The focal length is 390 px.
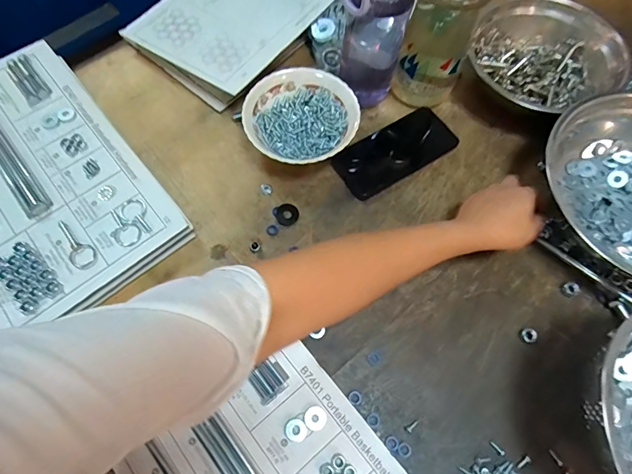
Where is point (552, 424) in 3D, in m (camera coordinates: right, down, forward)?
(0.251, 0.199, 0.424)

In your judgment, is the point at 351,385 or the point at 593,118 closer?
the point at 351,385

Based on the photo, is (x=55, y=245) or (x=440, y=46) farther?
(x=440, y=46)

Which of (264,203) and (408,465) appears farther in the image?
(264,203)

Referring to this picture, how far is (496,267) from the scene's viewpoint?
0.488m

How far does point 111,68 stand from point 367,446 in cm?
61.5

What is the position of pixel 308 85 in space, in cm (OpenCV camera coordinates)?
(-1.1, -21.0, 53.9)

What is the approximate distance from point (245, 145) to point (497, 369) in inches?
16.68

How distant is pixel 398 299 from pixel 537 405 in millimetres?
183

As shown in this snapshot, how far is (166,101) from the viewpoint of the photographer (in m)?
0.562

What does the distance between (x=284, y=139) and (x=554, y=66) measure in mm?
421

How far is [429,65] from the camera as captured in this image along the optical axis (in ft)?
1.660

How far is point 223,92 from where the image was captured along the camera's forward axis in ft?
1.815

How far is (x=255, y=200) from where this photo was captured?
0.509 metres

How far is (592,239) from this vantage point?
47.9 cm

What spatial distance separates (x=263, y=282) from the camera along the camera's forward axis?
293 mm

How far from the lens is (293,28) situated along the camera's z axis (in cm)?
57.7

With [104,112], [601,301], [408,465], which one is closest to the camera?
[408,465]

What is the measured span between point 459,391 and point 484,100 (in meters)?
0.406

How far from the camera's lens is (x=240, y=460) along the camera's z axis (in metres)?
0.395

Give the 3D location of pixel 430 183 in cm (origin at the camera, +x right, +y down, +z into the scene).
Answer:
(15.3, -7.2, 52.9)

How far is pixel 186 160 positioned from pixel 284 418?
35.4 cm

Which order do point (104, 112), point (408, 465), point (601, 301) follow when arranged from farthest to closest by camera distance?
point (104, 112)
point (601, 301)
point (408, 465)
